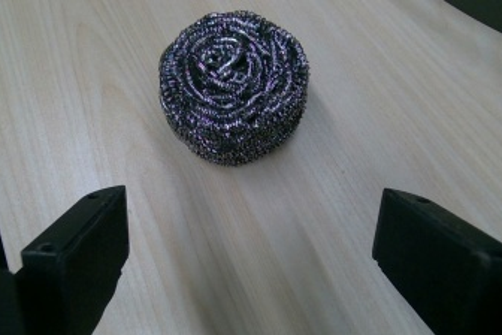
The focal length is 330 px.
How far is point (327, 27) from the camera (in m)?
0.164
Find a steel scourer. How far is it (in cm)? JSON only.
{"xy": [235, 85], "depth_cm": 11.4}
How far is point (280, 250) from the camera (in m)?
0.135
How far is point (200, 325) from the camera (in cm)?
12.9
